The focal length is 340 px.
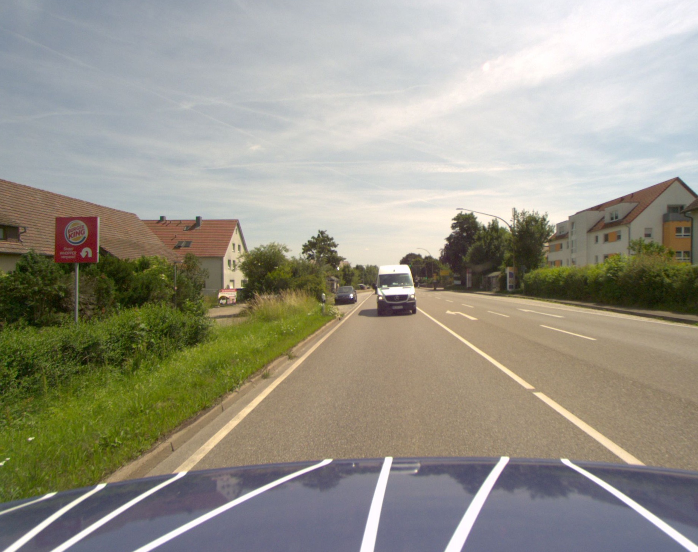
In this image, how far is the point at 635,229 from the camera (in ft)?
122

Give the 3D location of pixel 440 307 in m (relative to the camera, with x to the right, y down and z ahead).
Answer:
(6.04, 2.03, 21.52)

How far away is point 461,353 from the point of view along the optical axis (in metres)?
7.62

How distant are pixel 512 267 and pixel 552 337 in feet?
105

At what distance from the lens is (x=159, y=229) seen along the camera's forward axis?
55.3 metres

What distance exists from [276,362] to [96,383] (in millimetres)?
3096

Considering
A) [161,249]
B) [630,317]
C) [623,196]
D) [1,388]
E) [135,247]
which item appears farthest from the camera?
[623,196]

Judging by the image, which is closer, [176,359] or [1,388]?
[1,388]

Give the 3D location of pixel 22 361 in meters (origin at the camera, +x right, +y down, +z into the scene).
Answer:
(-5.12, 1.37, 6.12)

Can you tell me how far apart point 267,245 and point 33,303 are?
1295cm

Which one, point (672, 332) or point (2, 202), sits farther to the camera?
point (2, 202)

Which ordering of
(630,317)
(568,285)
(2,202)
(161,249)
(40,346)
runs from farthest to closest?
1. (161,249)
2. (2,202)
3. (568,285)
4. (630,317)
5. (40,346)

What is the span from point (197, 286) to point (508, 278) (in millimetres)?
32221

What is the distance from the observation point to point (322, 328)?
12.0m

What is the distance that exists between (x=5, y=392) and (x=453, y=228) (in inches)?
2468

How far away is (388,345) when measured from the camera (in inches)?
360

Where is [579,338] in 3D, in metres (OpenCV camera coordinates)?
(6.39, 1.73, 8.70)

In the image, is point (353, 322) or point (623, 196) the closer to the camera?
point (353, 322)

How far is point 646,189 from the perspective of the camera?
135 feet

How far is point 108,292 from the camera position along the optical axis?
2062cm

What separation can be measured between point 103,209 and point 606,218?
196 feet

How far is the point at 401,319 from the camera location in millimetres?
15471

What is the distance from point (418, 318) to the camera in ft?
51.3
